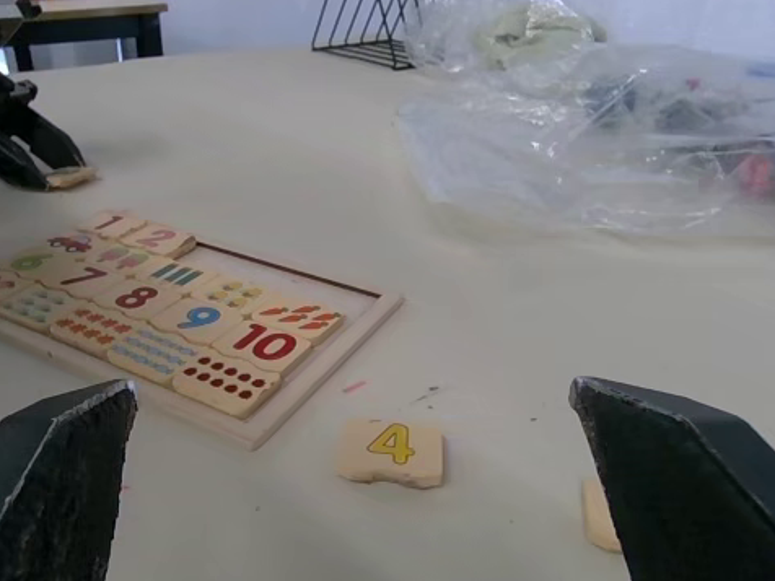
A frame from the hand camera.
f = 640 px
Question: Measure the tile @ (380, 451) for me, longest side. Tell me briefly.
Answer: My estimate is 3.6 centimetres.

